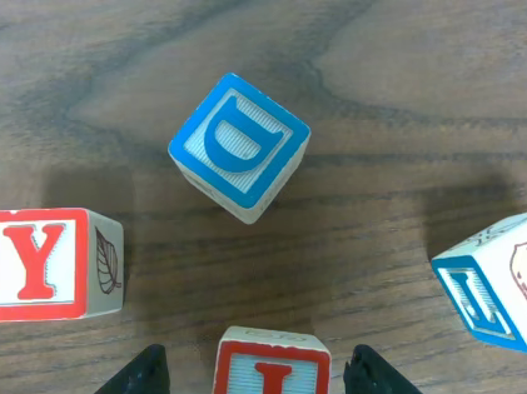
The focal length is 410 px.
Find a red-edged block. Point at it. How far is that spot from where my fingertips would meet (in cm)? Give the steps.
Where the fingertips would meet: pixel (250, 369), depth ≈ 9.5 cm
Red-edged block: pixel (49, 249), depth ≈ 10.9 cm
Forward = object depth - fingertip depth = 10.9 - 9.5 = 1.4 cm
Right of the fingertips ≈ -5.4 cm
Down from the fingertips ≈ -2.7 cm
Straight-line distance = sqrt(forward^2 + right^2 + down^2) = sqrt(1.4^2 + (-5.4)^2 + (-2.7)^2) = 6.2 cm
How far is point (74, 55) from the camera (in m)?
0.15
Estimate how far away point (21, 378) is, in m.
0.13
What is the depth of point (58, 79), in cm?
14.9
